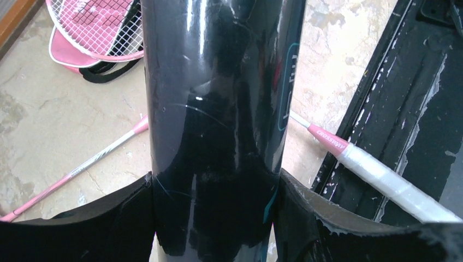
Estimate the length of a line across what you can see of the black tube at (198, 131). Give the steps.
Physical span ≈ 5.7 cm
Endpoints: (149, 131), (285, 131)
Apparent span = 285 - 149 = 136 px
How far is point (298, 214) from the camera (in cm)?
9.9
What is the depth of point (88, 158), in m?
0.318
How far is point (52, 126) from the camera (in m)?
0.335
